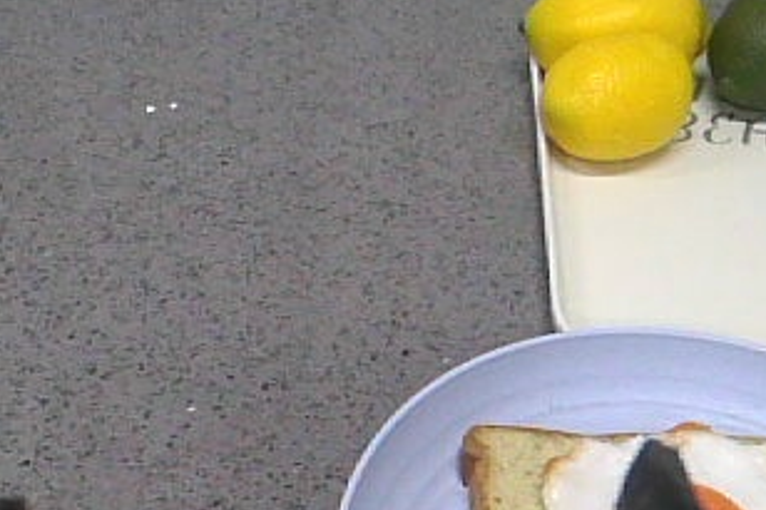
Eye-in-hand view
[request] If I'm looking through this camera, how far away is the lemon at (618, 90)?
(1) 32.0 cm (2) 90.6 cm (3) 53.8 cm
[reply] 3
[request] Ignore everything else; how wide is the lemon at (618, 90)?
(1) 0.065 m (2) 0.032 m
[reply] 1
